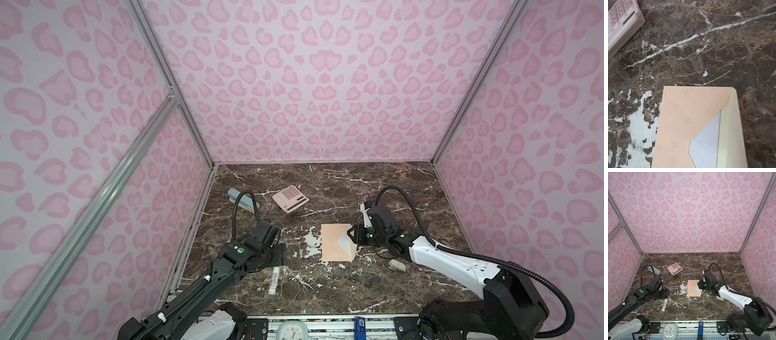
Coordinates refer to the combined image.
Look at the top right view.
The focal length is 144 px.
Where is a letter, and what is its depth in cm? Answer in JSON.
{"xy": [706, 147], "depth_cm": 18.8}
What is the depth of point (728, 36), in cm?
20.2
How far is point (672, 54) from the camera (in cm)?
24.4
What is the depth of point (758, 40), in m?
0.183
